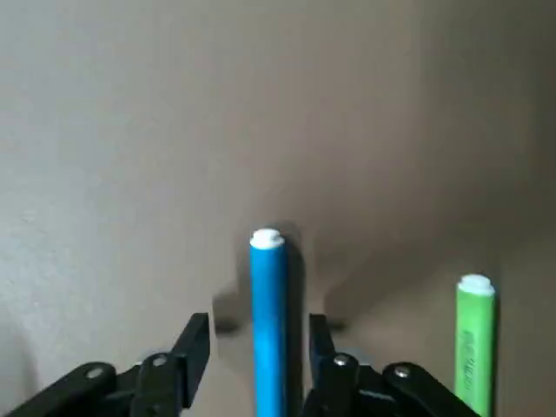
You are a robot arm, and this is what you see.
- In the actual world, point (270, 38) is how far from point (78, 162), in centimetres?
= 9.9
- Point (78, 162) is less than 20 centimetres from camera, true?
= Yes.
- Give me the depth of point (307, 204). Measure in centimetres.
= 15.3
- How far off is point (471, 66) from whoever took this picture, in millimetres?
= 146
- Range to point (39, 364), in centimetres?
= 15.9
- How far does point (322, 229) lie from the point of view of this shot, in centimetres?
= 15.4
